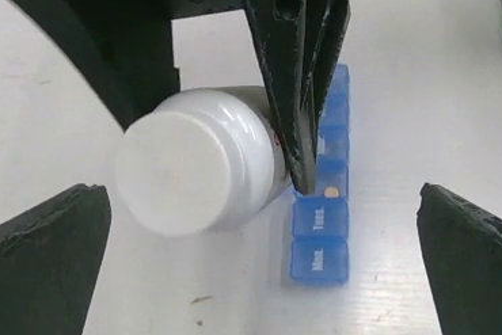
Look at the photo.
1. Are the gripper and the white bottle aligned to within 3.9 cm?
yes
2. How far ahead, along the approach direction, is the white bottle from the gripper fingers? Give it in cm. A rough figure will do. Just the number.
1
